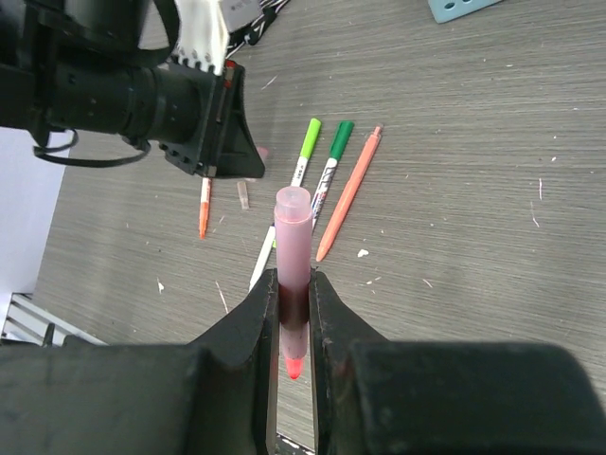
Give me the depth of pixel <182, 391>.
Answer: around 3.8 cm
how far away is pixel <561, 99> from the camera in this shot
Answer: around 28.9 cm
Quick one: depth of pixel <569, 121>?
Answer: around 28.4 cm
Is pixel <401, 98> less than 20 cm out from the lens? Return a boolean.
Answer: false
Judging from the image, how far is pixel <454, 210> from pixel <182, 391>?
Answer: around 31.6 cm
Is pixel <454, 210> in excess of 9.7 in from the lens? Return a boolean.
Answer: true
